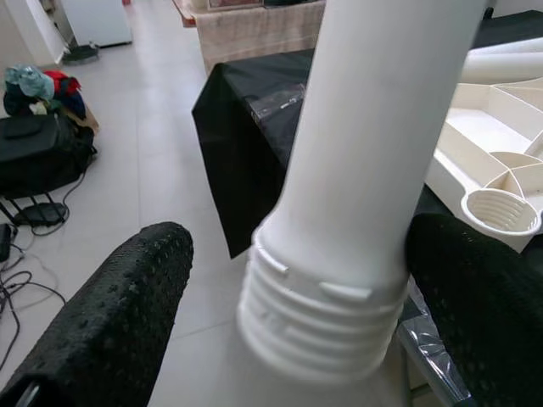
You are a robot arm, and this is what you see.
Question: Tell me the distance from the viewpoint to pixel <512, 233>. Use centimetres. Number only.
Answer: 23.7

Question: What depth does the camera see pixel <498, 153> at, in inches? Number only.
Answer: 13.1

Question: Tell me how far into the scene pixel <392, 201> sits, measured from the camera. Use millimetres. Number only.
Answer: 91

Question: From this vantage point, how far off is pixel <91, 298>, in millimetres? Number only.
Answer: 64

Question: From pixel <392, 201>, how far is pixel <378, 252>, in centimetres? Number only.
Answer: 1.4

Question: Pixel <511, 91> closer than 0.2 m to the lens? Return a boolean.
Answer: false

